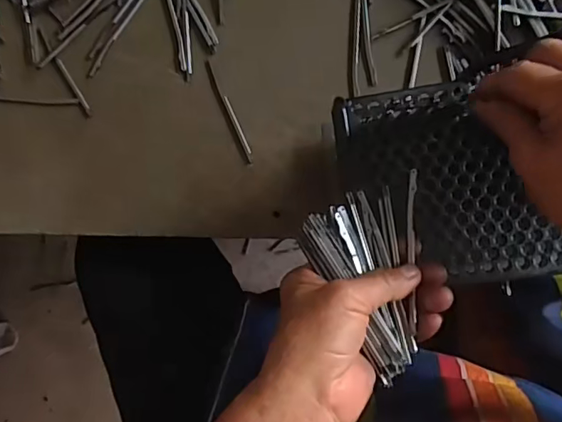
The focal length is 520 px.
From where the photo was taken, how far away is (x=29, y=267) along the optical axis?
99.5 cm

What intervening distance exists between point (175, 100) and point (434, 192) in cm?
25.4

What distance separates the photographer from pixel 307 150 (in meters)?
0.460

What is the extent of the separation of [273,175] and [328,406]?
0.774 feet

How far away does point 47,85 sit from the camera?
49.9cm

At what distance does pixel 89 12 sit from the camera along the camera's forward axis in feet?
1.653

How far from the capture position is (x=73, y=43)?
501 mm

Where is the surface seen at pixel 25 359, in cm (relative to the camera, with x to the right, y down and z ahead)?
(-49.8, 28.9, 100.5)

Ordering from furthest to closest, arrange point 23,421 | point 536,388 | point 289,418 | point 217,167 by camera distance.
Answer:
point 23,421 → point 217,167 → point 536,388 → point 289,418

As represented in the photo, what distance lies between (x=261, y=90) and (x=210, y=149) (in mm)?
73

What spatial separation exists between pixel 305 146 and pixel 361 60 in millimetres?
95

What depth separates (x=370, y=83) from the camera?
1.523ft

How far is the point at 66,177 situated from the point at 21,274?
631mm

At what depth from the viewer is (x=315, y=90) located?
1.542 feet

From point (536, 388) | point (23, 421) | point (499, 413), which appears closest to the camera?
point (499, 413)

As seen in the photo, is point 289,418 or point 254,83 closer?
point 289,418

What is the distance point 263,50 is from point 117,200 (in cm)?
19.4

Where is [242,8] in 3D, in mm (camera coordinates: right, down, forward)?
(-36, -191, 488)

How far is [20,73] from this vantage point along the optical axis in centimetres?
50.5

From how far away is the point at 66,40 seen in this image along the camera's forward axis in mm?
503

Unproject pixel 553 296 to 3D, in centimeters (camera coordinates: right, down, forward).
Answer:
(22.4, 7.0, 42.4)

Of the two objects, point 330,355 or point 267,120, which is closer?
point 330,355

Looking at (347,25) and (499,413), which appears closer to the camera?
(499,413)
